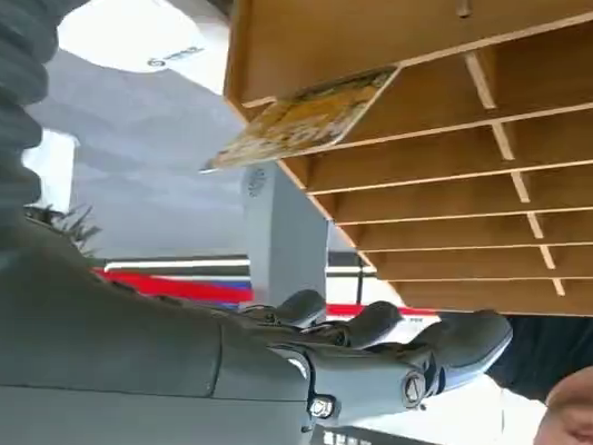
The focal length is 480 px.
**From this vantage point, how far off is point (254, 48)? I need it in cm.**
20.0 centimeters

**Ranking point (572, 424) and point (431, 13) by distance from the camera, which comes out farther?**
point (572, 424)

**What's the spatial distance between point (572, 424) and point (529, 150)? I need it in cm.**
71.1 centimeters

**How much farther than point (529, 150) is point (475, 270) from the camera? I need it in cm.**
7.9 centimeters

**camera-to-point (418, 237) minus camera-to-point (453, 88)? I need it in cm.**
7.8 centimeters

